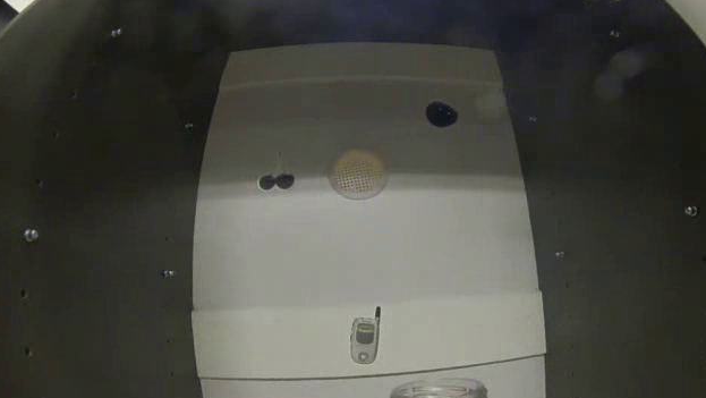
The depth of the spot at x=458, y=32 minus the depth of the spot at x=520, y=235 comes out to 7.4 centimetres.
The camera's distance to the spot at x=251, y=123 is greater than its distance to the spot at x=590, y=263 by 16.0 centimetres.
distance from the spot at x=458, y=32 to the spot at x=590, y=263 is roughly 34.1 centimetres
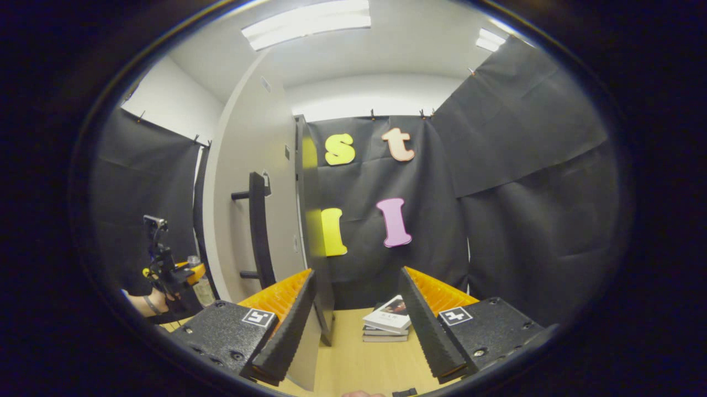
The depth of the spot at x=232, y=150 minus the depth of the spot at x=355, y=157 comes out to -92.3 centimetres.
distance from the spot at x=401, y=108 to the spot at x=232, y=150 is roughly 139.5 centimetres
